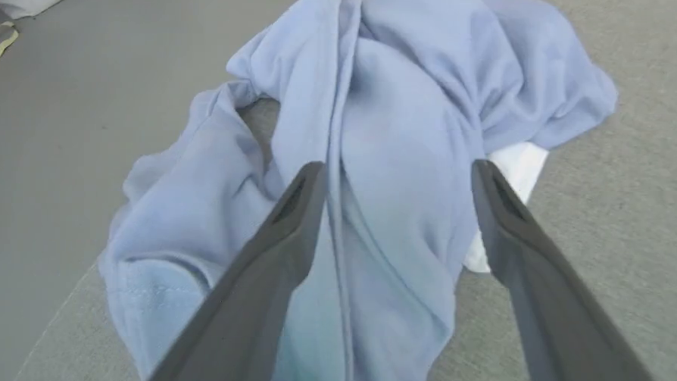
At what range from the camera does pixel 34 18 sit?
0.939 metres

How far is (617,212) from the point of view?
0.161 m

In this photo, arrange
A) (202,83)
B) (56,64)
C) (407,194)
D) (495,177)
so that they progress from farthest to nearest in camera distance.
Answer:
(56,64) > (202,83) > (407,194) > (495,177)

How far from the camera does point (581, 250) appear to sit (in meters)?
0.160

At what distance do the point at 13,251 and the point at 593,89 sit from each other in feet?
2.965

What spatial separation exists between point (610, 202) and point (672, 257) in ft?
0.112

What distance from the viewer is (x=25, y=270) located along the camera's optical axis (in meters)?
0.697

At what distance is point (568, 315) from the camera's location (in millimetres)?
62

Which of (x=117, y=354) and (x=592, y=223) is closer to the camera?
(x=592, y=223)

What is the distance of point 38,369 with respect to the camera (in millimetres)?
235

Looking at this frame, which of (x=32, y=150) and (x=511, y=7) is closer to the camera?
(x=511, y=7)

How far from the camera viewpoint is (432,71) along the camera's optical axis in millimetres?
152

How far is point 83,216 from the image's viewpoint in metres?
0.704

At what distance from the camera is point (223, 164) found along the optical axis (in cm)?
16.9

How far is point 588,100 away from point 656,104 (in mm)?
47

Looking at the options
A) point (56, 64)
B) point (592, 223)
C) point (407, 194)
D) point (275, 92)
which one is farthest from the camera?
point (56, 64)

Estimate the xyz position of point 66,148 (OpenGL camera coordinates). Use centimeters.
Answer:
(-52.7, 8.5, -76.7)

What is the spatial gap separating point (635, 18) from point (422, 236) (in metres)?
0.213

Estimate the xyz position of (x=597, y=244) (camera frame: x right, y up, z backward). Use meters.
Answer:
(0.119, -0.026, -0.159)

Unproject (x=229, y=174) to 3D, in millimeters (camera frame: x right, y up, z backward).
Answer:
(-46, 8, -167)

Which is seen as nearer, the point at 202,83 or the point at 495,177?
the point at 495,177

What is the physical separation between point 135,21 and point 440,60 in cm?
92.2

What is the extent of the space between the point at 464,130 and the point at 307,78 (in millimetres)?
75
